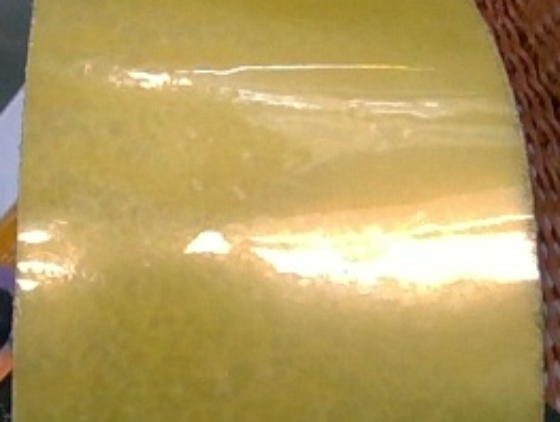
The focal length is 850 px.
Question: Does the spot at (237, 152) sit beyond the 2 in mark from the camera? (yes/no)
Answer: Yes

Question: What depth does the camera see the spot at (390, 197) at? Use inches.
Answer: 3.1 in from the camera.

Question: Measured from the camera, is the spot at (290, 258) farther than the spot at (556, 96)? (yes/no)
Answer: No

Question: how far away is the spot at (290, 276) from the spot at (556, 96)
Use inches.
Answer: Around 12.3 in.

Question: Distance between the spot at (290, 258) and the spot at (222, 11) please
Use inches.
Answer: Estimated: 1.1 in.

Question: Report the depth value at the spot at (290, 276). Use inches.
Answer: Looks like 3.0 in.

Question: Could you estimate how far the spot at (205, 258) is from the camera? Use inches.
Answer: It's about 2.9 in away.

